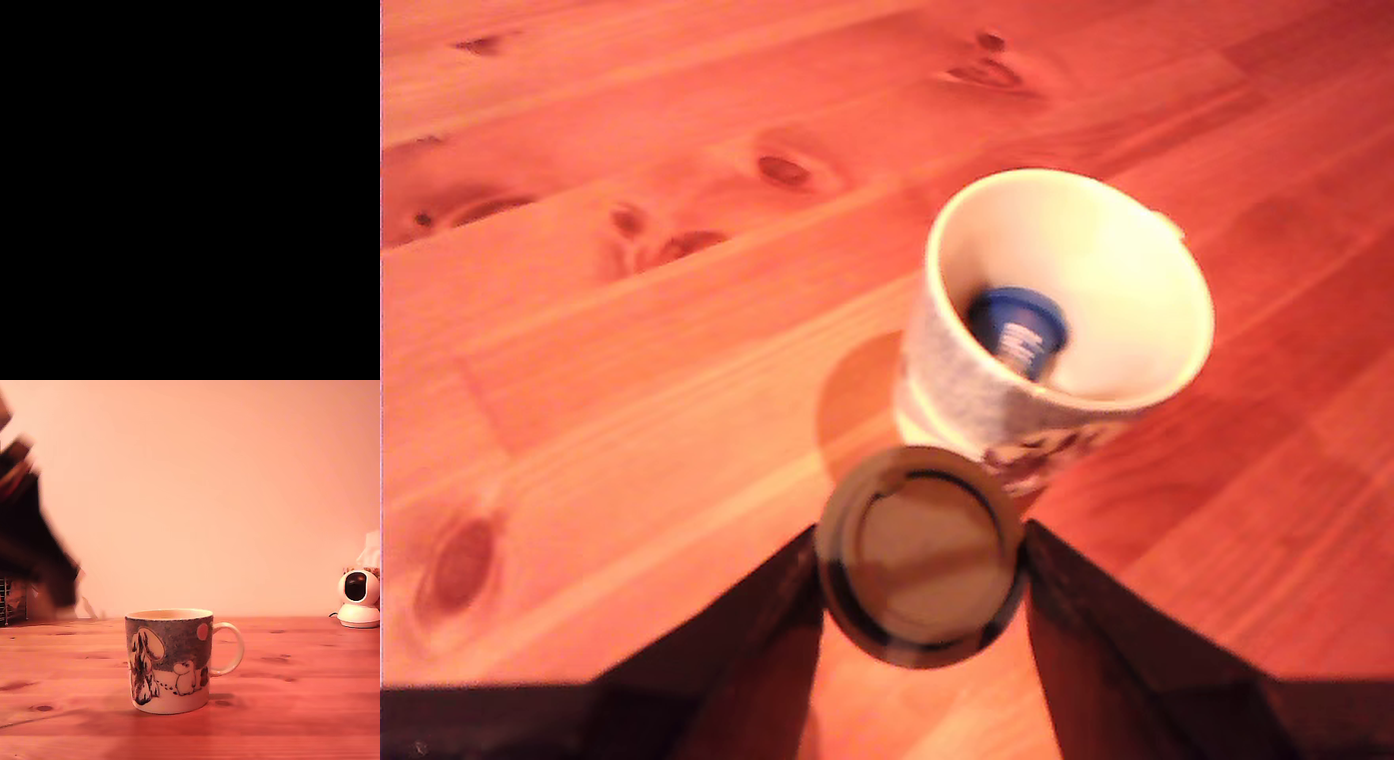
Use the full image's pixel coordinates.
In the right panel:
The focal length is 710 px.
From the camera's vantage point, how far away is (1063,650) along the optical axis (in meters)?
0.10

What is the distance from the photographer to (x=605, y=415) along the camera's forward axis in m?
0.24

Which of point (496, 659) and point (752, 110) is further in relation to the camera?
point (752, 110)

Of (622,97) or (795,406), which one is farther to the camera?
(622,97)

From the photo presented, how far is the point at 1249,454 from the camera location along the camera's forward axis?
286mm

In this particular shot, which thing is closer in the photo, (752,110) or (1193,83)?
(752,110)

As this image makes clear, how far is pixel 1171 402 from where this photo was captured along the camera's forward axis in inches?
11.42

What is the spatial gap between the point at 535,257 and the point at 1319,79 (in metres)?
0.44

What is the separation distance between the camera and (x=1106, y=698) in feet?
0.27

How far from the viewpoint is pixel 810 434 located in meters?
0.25

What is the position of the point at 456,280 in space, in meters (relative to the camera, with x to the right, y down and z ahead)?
(-0.151, -0.037, 0.250)

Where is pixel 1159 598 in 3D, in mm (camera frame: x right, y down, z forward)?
(93, 73, 249)

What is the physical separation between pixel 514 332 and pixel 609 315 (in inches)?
1.24

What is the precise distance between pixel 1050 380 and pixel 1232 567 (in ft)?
0.30

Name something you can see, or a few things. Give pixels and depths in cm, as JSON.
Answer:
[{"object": "capsule", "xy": [918, 551], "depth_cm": 11.6}]

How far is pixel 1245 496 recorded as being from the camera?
0.905ft

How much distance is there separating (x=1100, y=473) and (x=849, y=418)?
0.315 ft

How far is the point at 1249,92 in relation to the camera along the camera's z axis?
40.7 cm
